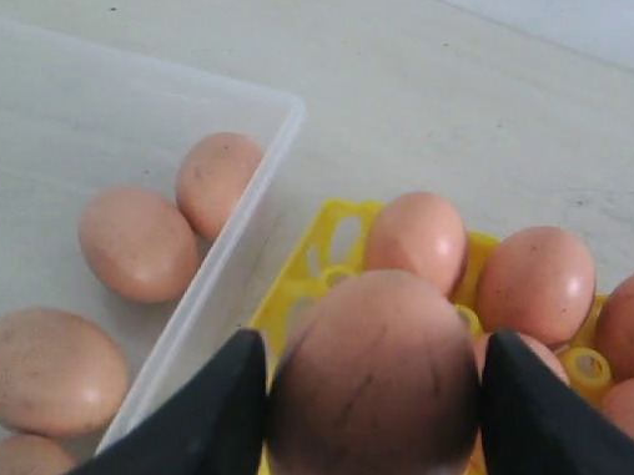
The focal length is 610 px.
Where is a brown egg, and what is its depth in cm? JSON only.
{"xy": [373, 414], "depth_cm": 9.9}
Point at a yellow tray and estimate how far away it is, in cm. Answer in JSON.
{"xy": [312, 267], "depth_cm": 25.4}
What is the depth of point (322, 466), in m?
0.099
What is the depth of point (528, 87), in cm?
40.8
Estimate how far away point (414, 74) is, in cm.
40.8
